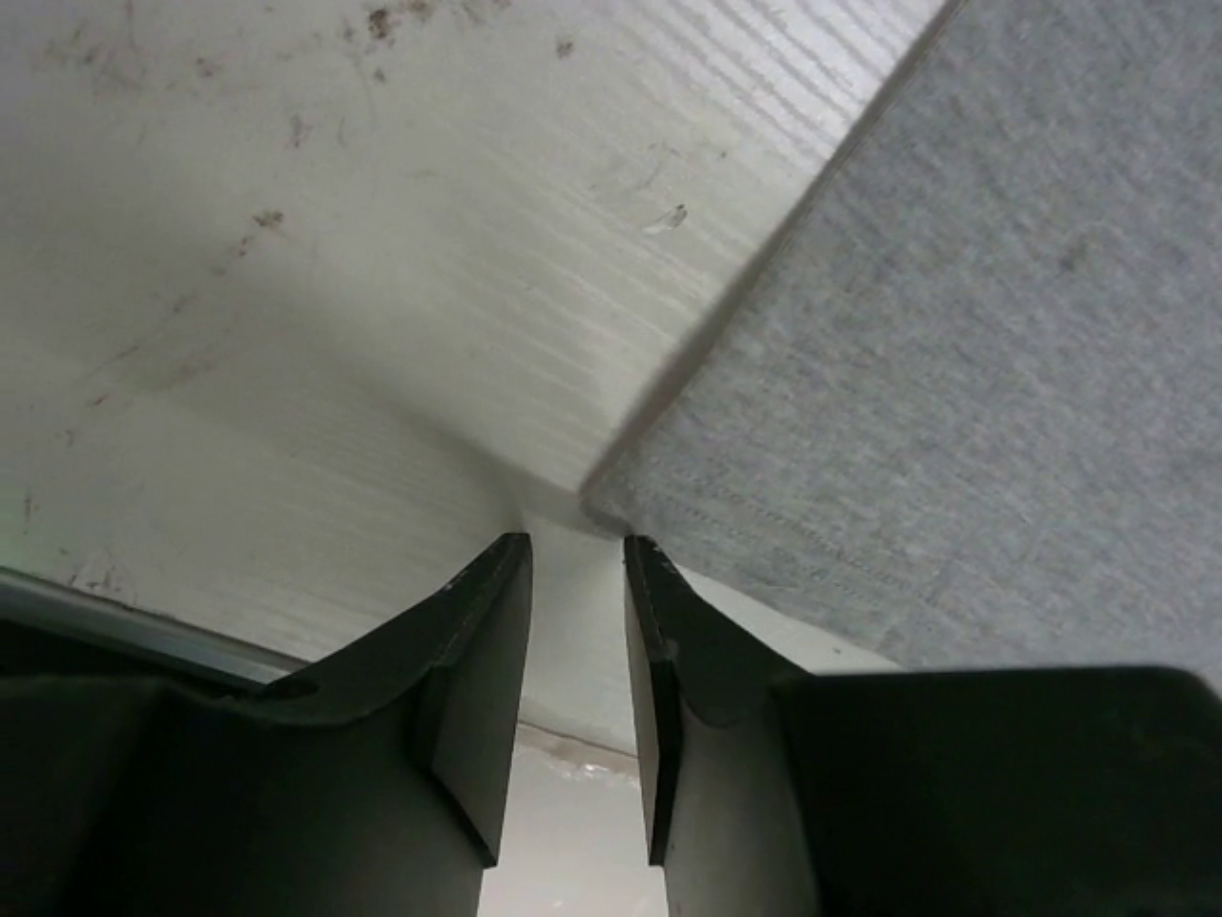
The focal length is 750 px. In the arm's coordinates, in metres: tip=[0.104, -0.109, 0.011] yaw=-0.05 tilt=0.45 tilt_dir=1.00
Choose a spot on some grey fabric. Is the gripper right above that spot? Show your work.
Grey fabric: pixel (944, 440)
Where the gripper would land: (567, 535)
Error right in the image ~ 0.082 m
Error up in the image ~ 0.014 m
Image right, in the arm's axes = (cos(yaw), sin(yaw)) = (cos(-0.05), sin(-0.05)) = (0.999, -0.050)
Image up, in the arm's axes = (-sin(yaw), cos(yaw)) = (0.050, 0.999)
Move = error right * image right + error up * image up = 0.082 * (0.999, -0.050) + 0.014 * (0.050, 0.999) = (0.083, 0.010) m
New position = tip + move = (0.104, -0.109) + (0.083, 0.010) = (0.187, -0.099) m
Length of the move = sqrt(0.083**2 + 0.010**2) = 0.084 m
Lined up (within 0.02 m)? 0.084 >= 0.02, so no
